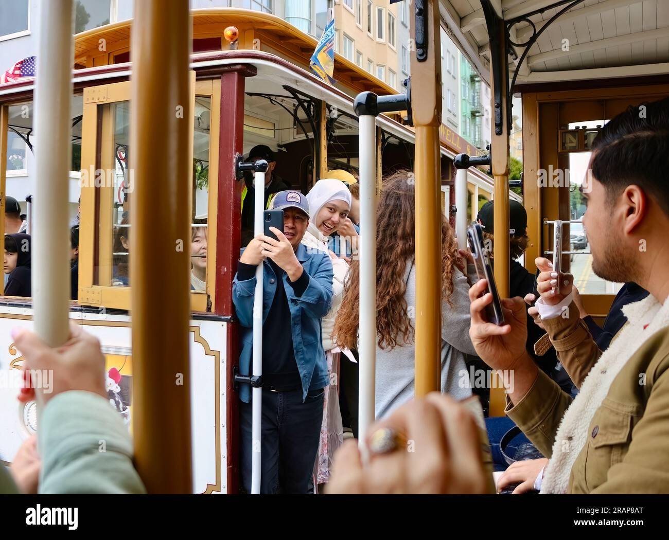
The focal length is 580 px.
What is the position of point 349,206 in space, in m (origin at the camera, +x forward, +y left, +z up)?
(3.78, -0.10, 0.41)

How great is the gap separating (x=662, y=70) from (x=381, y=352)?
2.92 metres

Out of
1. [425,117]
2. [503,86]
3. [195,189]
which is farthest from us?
[195,189]

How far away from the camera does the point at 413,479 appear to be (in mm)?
521

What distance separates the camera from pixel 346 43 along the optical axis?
20766mm

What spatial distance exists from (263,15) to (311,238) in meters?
1.48

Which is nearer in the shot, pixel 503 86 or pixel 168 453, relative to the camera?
pixel 168 453

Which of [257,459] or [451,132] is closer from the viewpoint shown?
[257,459]

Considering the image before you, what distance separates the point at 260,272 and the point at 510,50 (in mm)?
1708

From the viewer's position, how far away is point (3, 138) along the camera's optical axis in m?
3.98

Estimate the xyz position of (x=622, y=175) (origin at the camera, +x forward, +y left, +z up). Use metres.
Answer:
(1.06, -0.53, 0.17)

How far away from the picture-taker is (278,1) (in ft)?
21.2

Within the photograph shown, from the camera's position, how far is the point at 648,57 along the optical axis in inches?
143

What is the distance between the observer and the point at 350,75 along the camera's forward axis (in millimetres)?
4930

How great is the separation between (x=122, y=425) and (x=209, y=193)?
8.47 ft

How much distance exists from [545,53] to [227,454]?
297 centimetres

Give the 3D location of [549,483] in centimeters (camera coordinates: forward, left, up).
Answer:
(112, -41, -41)

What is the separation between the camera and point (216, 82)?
3133 mm

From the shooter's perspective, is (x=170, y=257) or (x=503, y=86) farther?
(x=503, y=86)

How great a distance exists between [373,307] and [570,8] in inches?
86.2

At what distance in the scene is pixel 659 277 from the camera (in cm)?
102

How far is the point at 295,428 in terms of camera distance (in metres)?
3.02

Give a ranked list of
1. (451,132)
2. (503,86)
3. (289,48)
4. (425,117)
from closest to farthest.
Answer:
(425,117) < (503,86) < (289,48) < (451,132)
